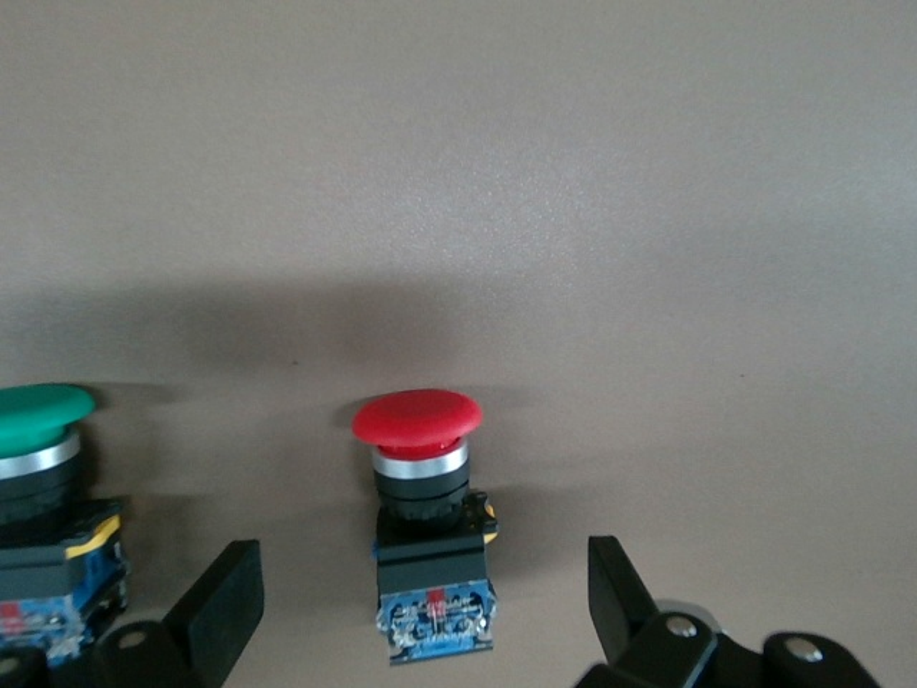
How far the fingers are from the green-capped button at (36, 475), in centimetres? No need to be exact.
11 cm.
